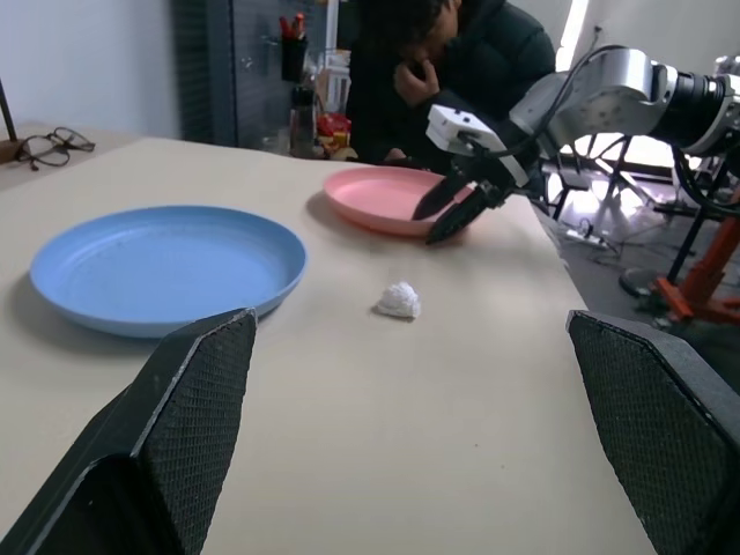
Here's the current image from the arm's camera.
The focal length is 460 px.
The width across the small white scrap @ (399,301) works out to 3.1 centimetres.
